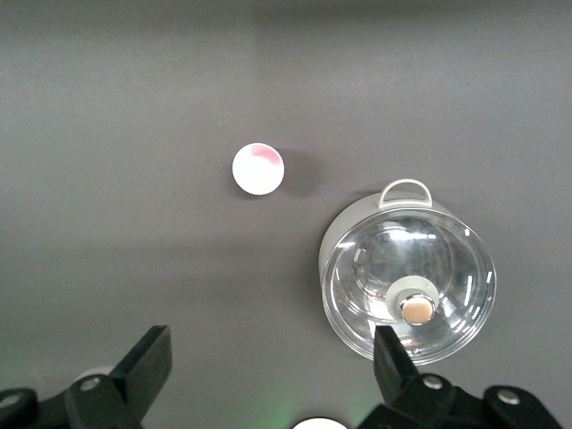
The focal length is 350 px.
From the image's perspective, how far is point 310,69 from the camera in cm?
55.5

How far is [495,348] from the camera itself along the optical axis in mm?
636

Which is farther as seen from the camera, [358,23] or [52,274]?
[52,274]

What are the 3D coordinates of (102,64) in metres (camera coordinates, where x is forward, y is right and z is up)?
(0.580, -0.315, 0.256)

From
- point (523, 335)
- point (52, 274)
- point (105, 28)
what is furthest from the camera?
point (52, 274)

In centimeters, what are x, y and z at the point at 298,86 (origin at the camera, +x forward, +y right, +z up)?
(56.3, 1.6, 21.1)

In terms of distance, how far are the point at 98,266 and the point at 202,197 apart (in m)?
0.254

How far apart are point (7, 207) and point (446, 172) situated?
0.803m

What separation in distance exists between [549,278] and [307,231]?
1.409 feet

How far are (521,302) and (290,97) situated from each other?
0.543 m

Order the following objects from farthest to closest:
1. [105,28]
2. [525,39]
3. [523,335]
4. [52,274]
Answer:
[52,274]
[523,335]
[105,28]
[525,39]

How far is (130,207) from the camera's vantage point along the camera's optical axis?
63.2 cm

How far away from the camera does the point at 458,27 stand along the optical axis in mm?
524

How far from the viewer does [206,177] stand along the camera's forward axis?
1.996 feet

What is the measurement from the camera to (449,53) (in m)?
0.533

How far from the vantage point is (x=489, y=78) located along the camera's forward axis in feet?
1.760

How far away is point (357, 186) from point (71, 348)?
66.4 cm

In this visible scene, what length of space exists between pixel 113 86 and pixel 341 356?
0.640 meters

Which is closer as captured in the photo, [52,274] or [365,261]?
[365,261]

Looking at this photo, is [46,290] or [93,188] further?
[46,290]

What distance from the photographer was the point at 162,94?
583mm

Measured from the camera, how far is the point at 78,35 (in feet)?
1.877

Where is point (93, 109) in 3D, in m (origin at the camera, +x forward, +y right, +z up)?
(0.597, -0.340, 0.185)
